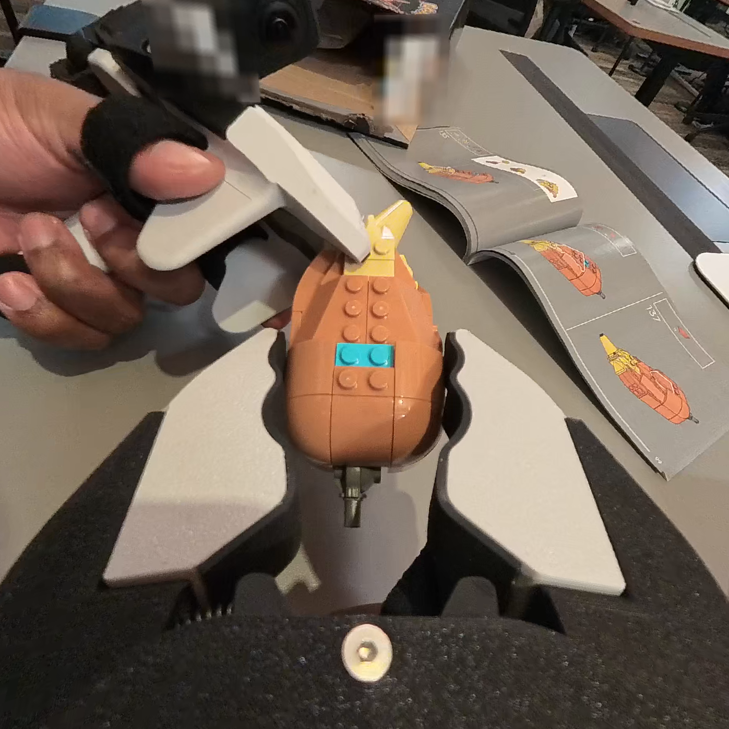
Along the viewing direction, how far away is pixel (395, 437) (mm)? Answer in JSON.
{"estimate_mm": 109}
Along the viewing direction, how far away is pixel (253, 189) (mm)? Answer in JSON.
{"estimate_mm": 129}
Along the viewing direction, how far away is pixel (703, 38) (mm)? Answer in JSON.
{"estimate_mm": 1883}
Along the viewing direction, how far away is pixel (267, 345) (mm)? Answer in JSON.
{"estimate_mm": 115}
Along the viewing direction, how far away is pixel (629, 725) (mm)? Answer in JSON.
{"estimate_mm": 45}
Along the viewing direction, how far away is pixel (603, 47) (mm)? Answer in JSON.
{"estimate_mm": 4103}
